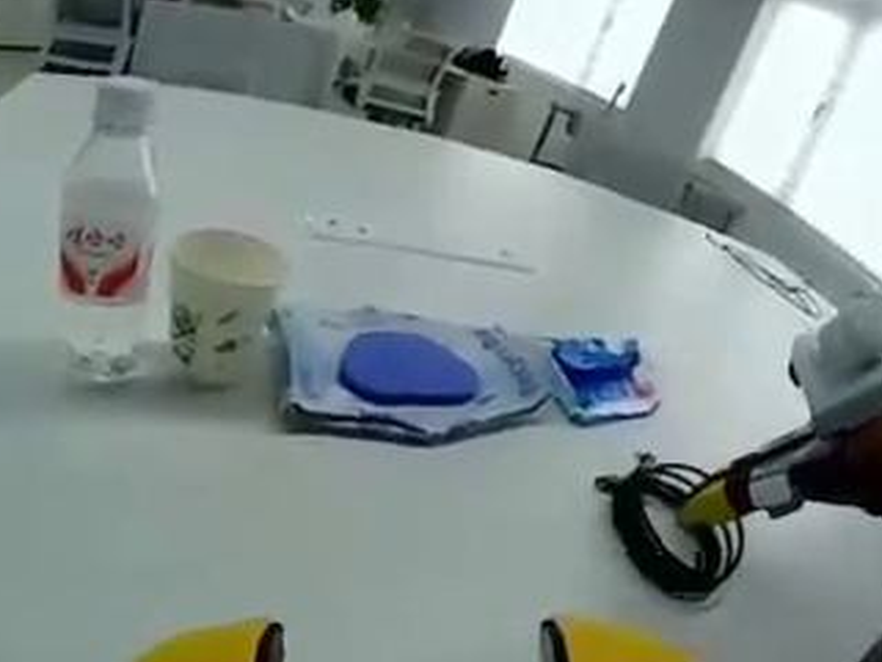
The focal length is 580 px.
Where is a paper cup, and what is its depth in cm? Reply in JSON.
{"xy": [227, 277], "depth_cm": 32.6}
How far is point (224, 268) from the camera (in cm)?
33.0
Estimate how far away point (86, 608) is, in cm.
20.9
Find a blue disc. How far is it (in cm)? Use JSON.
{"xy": [392, 368], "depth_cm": 41.1}
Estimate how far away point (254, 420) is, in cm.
34.1
